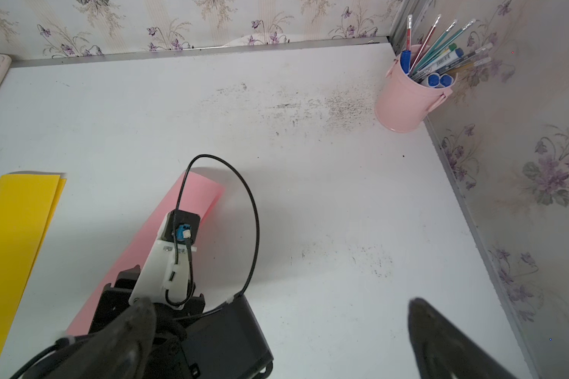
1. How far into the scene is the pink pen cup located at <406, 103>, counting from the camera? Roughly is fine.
45 cm
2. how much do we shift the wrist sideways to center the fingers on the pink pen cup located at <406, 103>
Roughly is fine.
right by 22 cm
